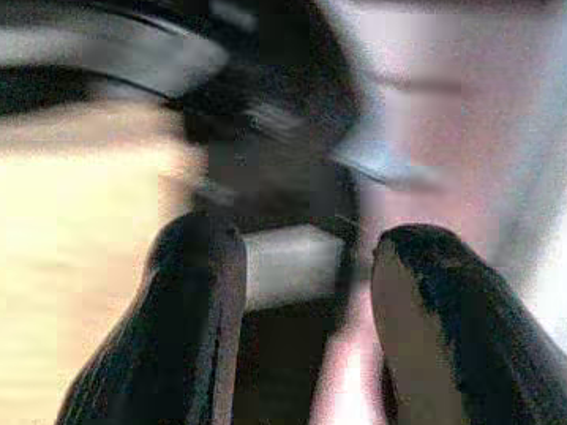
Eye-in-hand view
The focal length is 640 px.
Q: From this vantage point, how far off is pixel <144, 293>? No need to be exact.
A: roughly 75 millimeters
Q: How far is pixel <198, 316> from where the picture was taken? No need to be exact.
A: roughly 70 millimeters
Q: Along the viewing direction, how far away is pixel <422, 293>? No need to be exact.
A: roughly 81 millimeters
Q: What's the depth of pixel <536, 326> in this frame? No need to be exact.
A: roughly 74 millimeters
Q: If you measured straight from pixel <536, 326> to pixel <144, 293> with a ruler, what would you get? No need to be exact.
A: roughly 45 millimeters
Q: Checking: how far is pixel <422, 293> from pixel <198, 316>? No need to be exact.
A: roughly 29 millimeters
